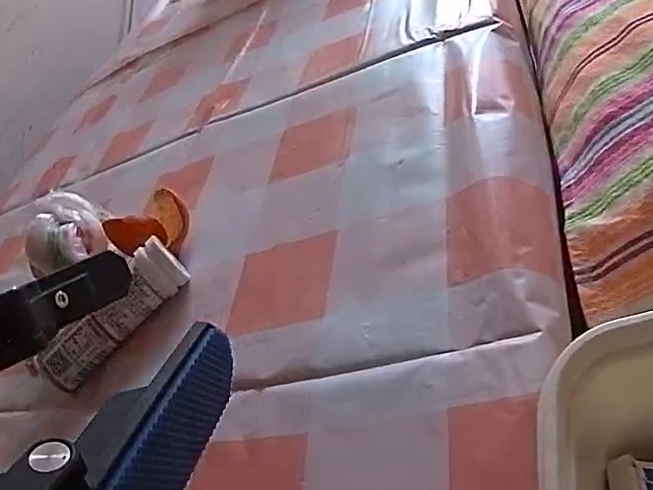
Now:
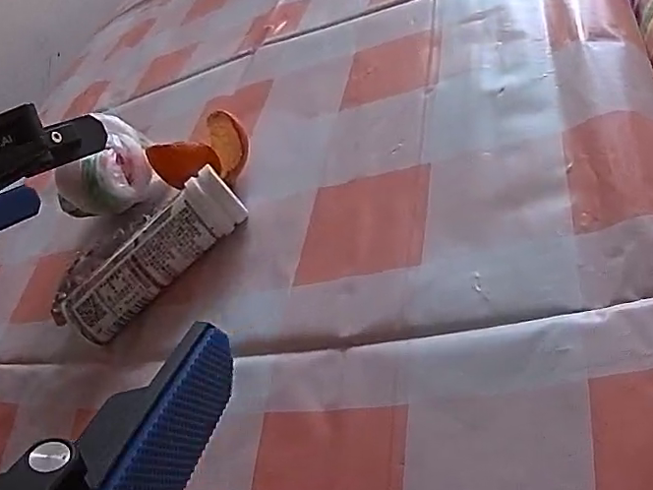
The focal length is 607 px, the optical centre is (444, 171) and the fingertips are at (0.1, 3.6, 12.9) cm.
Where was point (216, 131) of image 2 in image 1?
[162, 206]
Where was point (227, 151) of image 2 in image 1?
[172, 223]
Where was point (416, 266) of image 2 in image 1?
[320, 318]
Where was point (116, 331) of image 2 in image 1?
[81, 380]
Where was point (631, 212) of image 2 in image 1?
[495, 266]
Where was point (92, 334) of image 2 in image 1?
[61, 382]
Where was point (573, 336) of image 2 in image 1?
[439, 373]
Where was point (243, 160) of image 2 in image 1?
[184, 232]
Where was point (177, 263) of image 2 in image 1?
[129, 321]
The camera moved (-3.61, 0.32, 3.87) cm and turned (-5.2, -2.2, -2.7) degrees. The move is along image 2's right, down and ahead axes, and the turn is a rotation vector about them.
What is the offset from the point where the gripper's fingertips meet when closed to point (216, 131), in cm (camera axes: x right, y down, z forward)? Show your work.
Match in image 1: (162, 206)
Lens distortion: too large to triangulate
Depth ~ 30.0 cm
Right of the camera ~ -11.9 cm
Down from the camera ~ -2.1 cm
From the fingertips = (right, down, depth) - fingertips = (-11.9, -2.1, 30.0) - (0.1, 3.6, 12.9) = (-12.0, -5.7, 17.1) cm
Between the fingers? no
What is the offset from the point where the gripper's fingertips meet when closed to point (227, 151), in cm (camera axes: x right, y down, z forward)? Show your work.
Match in image 1: (172, 223)
Lens distortion: too large to triangulate
Depth ~ 29.5 cm
Right of the camera ~ -11.1 cm
Down from the camera ~ -1.1 cm
From the fingertips = (right, down, depth) - fingertips = (-11.1, -1.1, 29.5) - (0.1, 3.6, 12.9) = (-11.2, -4.7, 16.6) cm
Between the fingers? no
